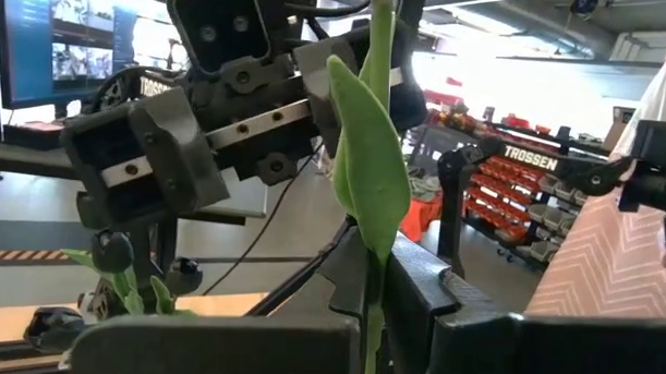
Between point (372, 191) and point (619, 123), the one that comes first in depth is point (372, 191).
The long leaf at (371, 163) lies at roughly 8.4 cm from the camera.
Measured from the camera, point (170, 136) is 17.0 cm away.
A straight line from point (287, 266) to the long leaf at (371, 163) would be 254.8 cm long.
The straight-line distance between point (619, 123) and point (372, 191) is 378.3 cm.
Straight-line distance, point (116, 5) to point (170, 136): 139.2 cm.
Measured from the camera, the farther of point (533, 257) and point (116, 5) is point (533, 257).
